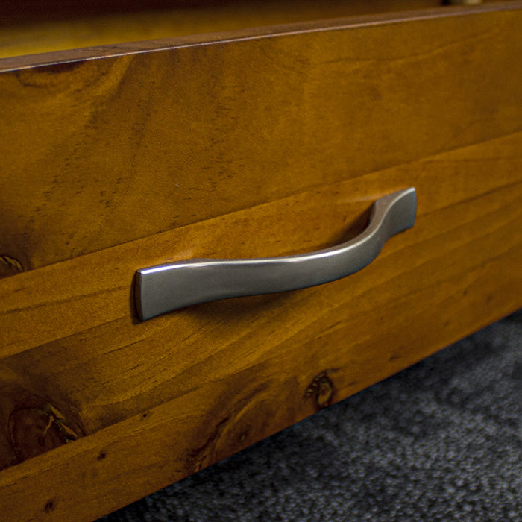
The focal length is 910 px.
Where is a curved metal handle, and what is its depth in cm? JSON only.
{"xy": [271, 271], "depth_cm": 36.0}
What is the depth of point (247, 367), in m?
0.386
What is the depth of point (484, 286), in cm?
47.3
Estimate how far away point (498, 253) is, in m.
0.472
